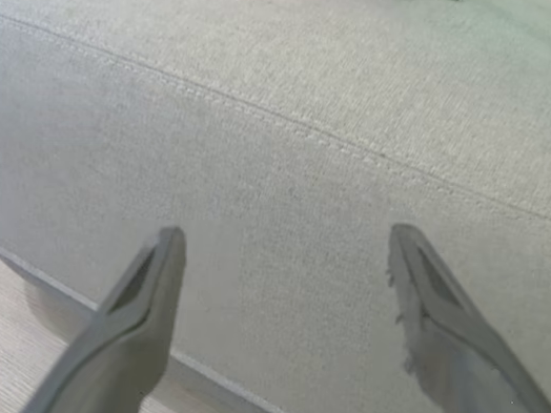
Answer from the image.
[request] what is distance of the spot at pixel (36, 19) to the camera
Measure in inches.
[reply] 13.5 in
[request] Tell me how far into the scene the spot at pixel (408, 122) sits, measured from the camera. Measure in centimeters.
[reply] 26.8 cm
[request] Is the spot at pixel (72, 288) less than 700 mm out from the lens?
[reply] yes
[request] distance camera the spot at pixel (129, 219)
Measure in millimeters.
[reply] 346 mm
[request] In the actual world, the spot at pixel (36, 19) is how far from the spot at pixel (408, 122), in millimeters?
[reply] 255 mm
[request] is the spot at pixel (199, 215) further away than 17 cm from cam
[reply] yes
